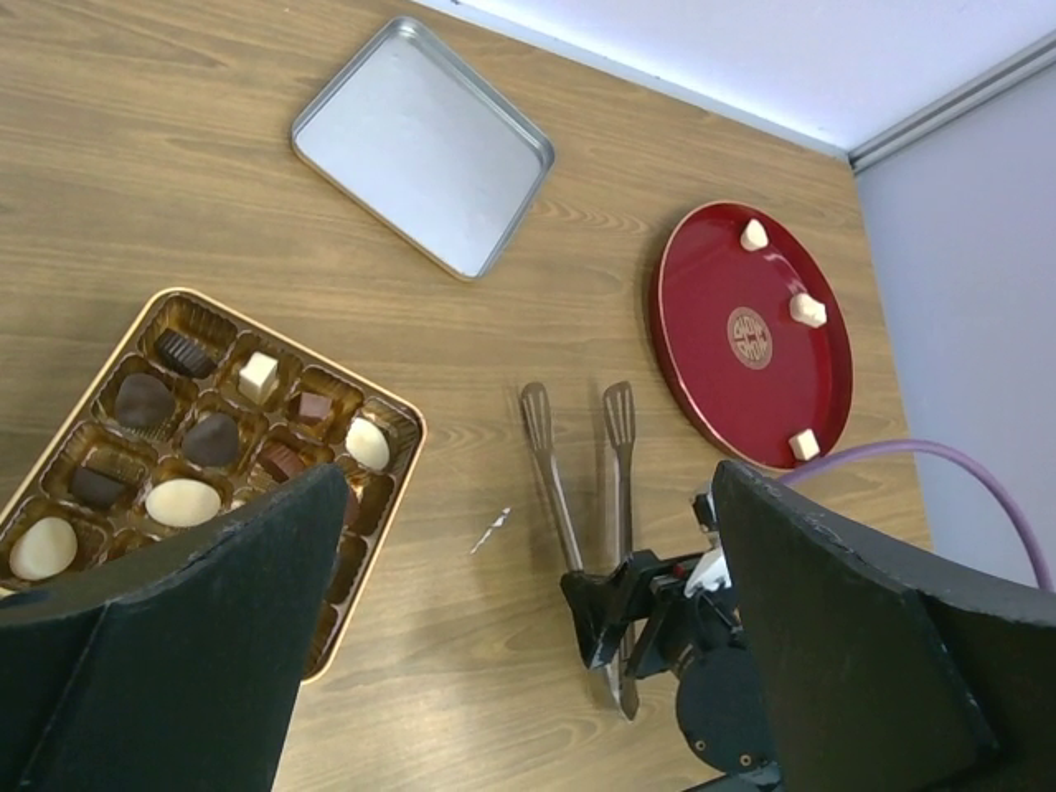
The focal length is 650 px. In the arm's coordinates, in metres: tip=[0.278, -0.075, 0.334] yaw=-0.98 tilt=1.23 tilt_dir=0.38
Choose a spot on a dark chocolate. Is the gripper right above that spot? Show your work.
Dark chocolate: pixel (210, 444)
Going straight down, the gripper lands at: (285, 555)
Gap right in the image ≈ -0.054 m
Gap up in the image ≈ 0.061 m
Image right, in the arm's axes = (cos(yaw), sin(yaw)) = (cos(-0.98), sin(-0.98)) = (0.557, -0.830)
Image up, in the arm's axes = (-sin(yaw), cos(yaw)) = (0.830, 0.557)
Move = gap right * image right + gap up * image up = -0.054 * (0.557, -0.830) + 0.061 * (0.830, 0.557) = (0.021, 0.079) m
Goal = tip + move = (0.278, -0.075) + (0.021, 0.079) = (0.299, 0.004) m
Length of the move = sqrt(0.021^2 + 0.079^2) = 0.082 m
Lined up (within 0.02 m)? 0.082 >= 0.02, so no
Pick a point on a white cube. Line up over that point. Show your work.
White cube: pixel (258, 375)
Going straight down, the gripper lands at: (285, 555)
Gap right in the image ≈ -0.034 m
Gap up in the image ≈ 0.104 m
Image right, in the arm's axes = (cos(yaw), sin(yaw)) = (cos(-0.98), sin(-0.98)) = (0.557, -0.830)
Image up, in the arm's axes = (-sin(yaw), cos(yaw)) = (0.830, 0.557)
Move = gap right * image right + gap up * image up = -0.034 * (0.557, -0.830) + 0.104 * (0.830, 0.557) = (0.067, 0.086) m
Goal = tip + move = (0.278, -0.075) + (0.067, 0.086) = (0.345, 0.011) m
Length of the move = sqrt(0.067^2 + 0.086^2) = 0.109 m
Lined up already (within 0.02 m)? 0.109 >= 0.02, so no
